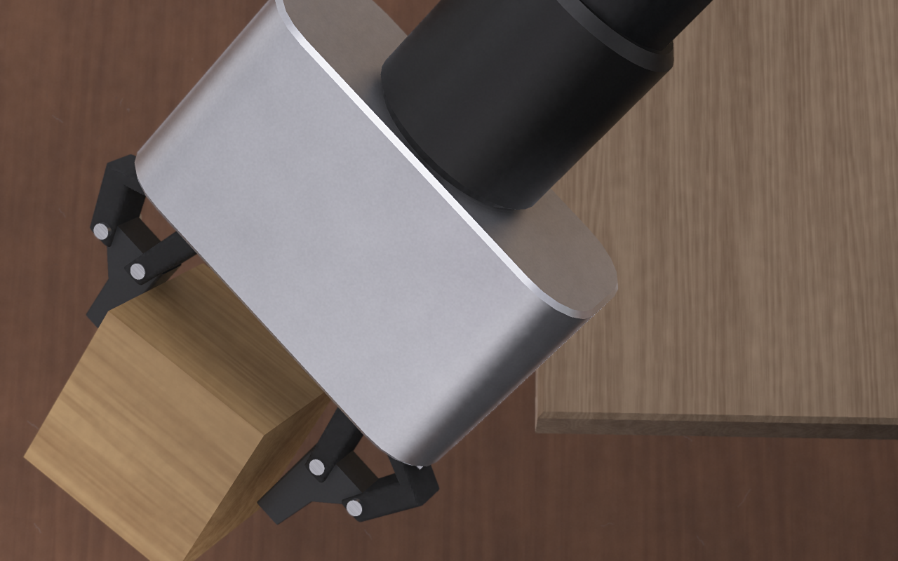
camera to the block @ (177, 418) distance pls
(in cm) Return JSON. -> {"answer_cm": 52.5}
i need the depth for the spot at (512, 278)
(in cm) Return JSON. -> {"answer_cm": 48.0}
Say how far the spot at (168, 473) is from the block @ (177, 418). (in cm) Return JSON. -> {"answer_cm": 1.7}
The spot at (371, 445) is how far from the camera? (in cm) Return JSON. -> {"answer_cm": 146.6}
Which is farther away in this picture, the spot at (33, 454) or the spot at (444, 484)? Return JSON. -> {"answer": "spot at (444, 484)"}
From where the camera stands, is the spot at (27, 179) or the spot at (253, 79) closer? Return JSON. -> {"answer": "spot at (253, 79)"}
